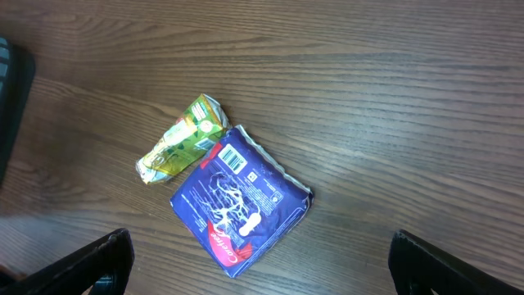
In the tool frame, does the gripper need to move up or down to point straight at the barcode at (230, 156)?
down
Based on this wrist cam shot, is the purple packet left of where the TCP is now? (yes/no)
Yes.
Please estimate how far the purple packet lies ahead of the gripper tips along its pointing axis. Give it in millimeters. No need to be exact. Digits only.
162
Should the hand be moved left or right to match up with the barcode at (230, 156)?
left
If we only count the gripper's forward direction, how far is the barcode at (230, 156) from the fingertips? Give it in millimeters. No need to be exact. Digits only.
191
